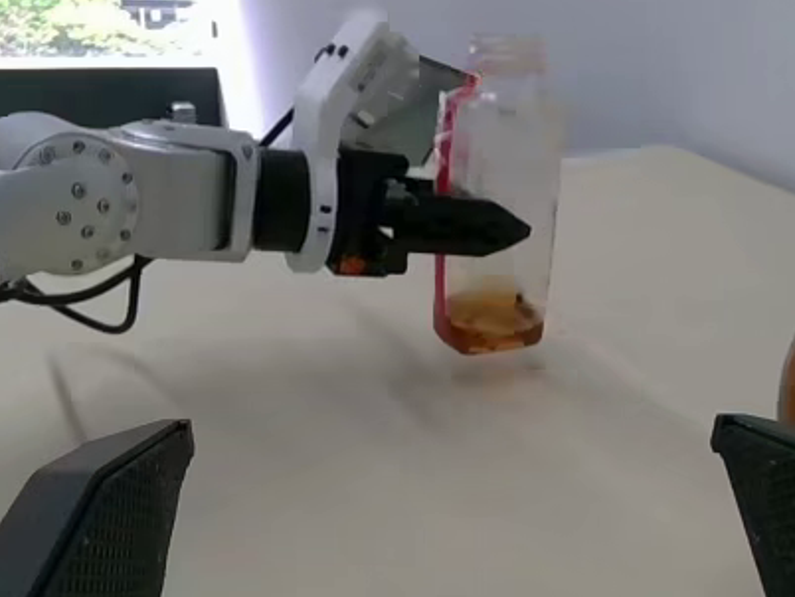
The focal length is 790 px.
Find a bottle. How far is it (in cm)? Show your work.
Pixel: (499, 141)
Edges: (495, 351), (502, 37)
Size in pixels = sqrt((502 - 495)^2 + (351 - 37)^2) = 314 px
True size: about 16.4 cm
Distance = focal length * true size / size in pixels = 790 * 16.4 / 314 = 41.3 cm
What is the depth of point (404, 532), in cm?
34.2
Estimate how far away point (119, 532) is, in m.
0.077
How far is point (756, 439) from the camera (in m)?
0.095
